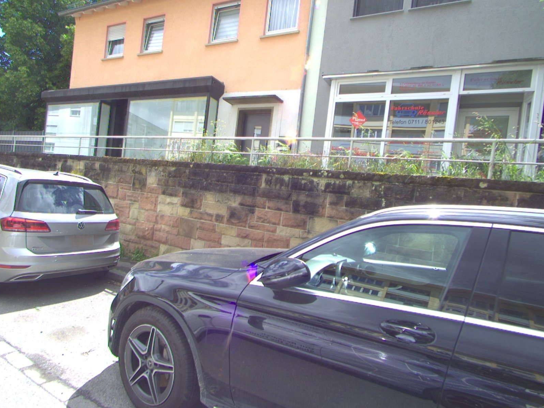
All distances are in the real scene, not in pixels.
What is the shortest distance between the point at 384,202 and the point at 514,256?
2.67 metres

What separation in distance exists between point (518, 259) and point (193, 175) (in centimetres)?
481

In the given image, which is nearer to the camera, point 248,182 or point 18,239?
point 18,239

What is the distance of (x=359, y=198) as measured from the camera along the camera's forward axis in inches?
170

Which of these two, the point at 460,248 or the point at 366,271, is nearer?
the point at 460,248

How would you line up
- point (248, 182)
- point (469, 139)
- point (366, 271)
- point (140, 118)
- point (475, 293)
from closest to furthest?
point (475, 293) < point (366, 271) < point (469, 139) < point (248, 182) < point (140, 118)

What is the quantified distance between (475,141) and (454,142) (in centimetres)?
20

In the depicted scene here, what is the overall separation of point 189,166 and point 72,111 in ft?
35.0

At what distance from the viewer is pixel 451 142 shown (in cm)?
399

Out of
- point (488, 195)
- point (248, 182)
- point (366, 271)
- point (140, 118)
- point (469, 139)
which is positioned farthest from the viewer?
point (140, 118)

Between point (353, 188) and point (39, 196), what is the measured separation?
3892 millimetres

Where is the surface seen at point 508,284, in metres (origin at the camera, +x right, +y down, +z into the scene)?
(1.04, 0.34, 1.52)

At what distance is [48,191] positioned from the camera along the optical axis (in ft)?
13.8

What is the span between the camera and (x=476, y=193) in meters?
3.73

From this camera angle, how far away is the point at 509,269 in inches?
60.4

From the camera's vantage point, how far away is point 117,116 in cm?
1257

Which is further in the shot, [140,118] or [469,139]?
[140,118]

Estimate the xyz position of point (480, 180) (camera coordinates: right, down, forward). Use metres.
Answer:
(2.41, -0.26, 4.01)

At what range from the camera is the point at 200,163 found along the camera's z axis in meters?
5.56

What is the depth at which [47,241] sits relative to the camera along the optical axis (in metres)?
4.00

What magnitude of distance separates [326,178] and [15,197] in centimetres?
387

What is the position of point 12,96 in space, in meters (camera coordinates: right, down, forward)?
(-11.28, -4.50, 14.23)

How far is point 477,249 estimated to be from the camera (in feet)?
5.53
